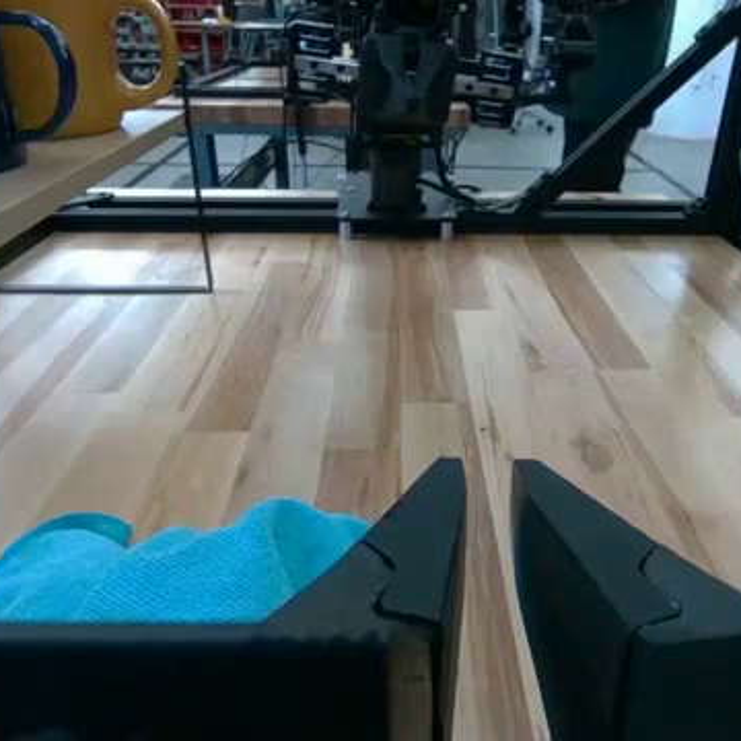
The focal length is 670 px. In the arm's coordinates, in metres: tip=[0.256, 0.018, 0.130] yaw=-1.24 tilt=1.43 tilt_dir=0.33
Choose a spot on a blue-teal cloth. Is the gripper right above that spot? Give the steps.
Blue-teal cloth: at (73, 575)
Going straight down, the gripper lands: below the image
Gap right in the image ≈ -0.139 m
Gap up in the image ≈ 0.088 m
Image right, in the arm's axes = (cos(yaw), sin(yaw)) = (cos(-1.24), sin(-1.24)) = (0.325, -0.946)
Image up, in the arm's axes = (-sin(yaw), cos(yaw)) = (0.946, 0.325)
Move = gap right × image right + gap up × image up = -0.139 × (0.325, -0.946) + 0.088 × (0.946, 0.325) = (0.038, 0.160) m
Target = tip + move = (0.256, 0.018) + (0.038, 0.160) = (0.294, 0.178) m
Length of the move = √(0.038² + 0.160²) = 0.164 m
Lined up (within 0.02 m)? 0.164 ≥ 0.02, so no
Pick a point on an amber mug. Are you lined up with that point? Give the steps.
Amber mug: at (36, 95)
Going straight down, the gripper lands: below the image
Gap right in the image ≈ -0.237 m
Gap up in the image ≈ 0.315 m
Image right, in the arm's axes = (cos(yaw), sin(yaw)) = (cos(-1.24), sin(-1.24)) = (0.325, -0.946)
Image up, in the arm's axes = (-sin(yaw), cos(yaw)) = (0.946, 0.325)
Move = gap right × image right + gap up × image up = -0.237 × (0.325, -0.946) + 0.315 × (0.946, 0.325) = (0.221, 0.327) m
Target = tip + move = (0.256, 0.018) + (0.221, 0.327) = (0.477, 0.345) m
Length of the move = √(0.221² + 0.327²) = 0.395 m
Lined up (within 0.02 m)? 0.395 ≥ 0.02, so no
